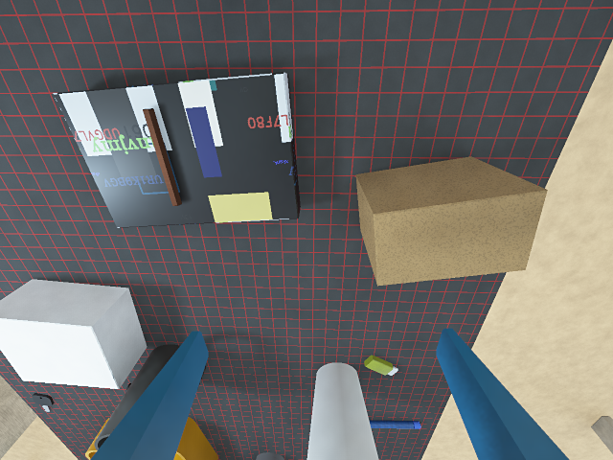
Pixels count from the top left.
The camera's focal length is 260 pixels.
Estimate the distance from the camera to the spot at pixel (509, 53). I need it in mm.
172 mm
The pen at pixel (395, 425) — depth? I need it in mm.
382 mm
At what distance from the camera does the cup at pixel (339, 417) appear? I need it in mm.
269 mm
What's the depth of the key at pixel (43, 401) in this frame? I need it in mm.
395 mm
From this vantage point, how far off is the box at pixel (446, 220)? I need it in mm.
145 mm
Let me know the depth of the plug at pixel (380, 365). I need it in mm.
318 mm
Tell me the distance from the camera to the spot at pixel (184, 116). I need it in mm.
173 mm
